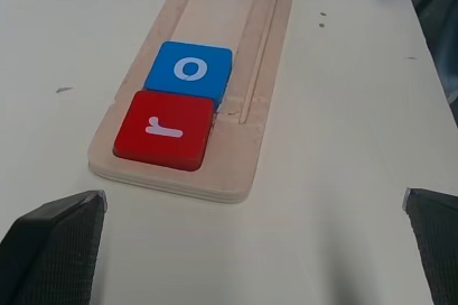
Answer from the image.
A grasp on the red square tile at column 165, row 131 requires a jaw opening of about 3.2 cm.
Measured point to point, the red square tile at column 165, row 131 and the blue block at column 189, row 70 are 3.5 cm apart.
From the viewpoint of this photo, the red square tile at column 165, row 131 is 16.0 cm away.
